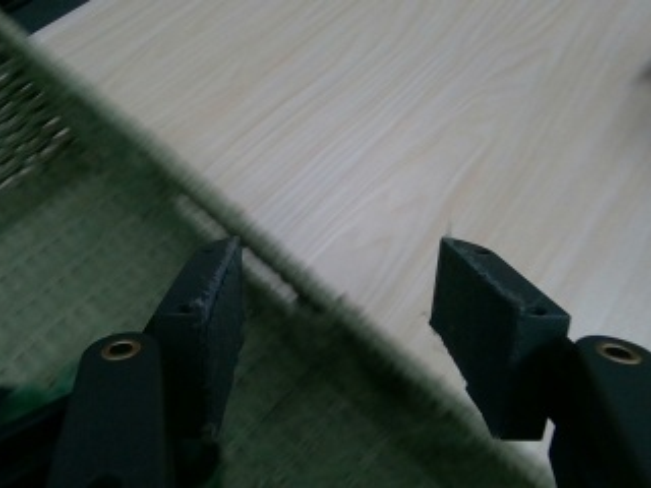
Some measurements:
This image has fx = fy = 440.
> I want the one farther from the camera, the point at <647, 324> or the point at <586, 393>.
point at <647, 324>
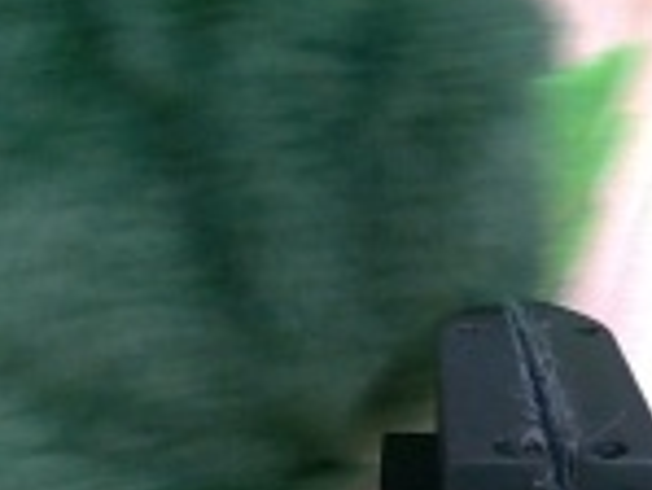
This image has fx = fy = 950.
> I want the one farther from the camera, the point at <67, 15> or the point at <575, 282>.
point at <575, 282>
